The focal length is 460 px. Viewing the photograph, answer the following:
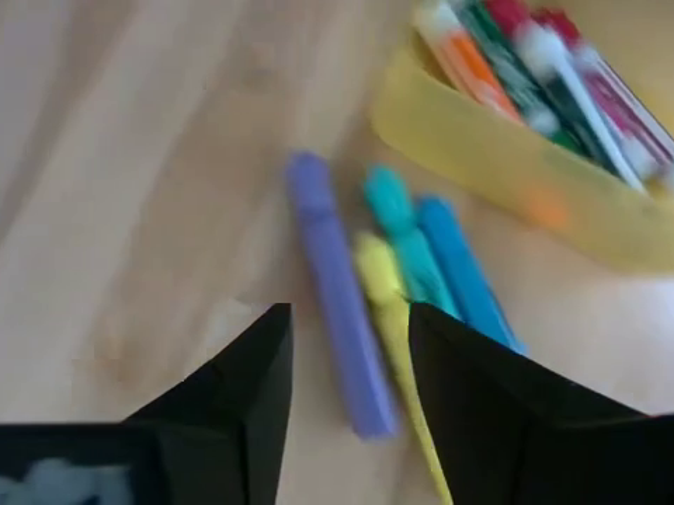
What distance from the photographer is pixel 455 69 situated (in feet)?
0.713

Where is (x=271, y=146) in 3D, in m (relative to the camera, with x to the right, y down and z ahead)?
(-0.030, -0.048, 0.207)

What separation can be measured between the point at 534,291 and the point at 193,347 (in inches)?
6.33

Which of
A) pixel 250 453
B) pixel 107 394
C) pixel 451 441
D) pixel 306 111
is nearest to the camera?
pixel 250 453

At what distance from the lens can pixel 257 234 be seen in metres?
0.199

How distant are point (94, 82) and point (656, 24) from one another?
0.998 ft

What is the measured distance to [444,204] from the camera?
0.694ft

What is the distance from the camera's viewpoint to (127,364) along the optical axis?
0.583ft

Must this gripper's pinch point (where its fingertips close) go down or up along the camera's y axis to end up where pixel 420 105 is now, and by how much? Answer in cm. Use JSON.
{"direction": "up", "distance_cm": 7.5}

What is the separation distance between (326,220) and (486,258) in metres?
0.081

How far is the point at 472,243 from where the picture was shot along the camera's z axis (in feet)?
0.730

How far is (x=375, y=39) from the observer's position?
9.00 inches

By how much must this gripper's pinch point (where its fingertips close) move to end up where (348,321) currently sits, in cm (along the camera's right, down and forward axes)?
(-0.1, 1.0, 8.1)

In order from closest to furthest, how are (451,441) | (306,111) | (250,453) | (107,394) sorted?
(250,453) < (451,441) < (107,394) < (306,111)

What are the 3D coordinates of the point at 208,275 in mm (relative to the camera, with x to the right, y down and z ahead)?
(-54, 10, 191)

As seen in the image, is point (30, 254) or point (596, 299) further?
point (596, 299)

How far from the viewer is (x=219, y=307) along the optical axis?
0.190 meters

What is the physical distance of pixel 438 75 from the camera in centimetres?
22.8

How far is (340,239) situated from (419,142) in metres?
0.055

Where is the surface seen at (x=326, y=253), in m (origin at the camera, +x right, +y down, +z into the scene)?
(-0.005, 0.000, 0.197)

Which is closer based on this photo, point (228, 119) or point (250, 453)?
point (250, 453)

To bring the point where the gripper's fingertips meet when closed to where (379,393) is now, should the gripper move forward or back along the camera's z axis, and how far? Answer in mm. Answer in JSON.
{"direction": "forward", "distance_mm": 78}

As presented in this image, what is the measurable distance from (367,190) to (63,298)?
0.444ft

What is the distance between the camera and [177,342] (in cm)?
18.4

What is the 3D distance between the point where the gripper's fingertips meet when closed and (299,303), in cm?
9.1

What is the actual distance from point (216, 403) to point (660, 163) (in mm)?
254
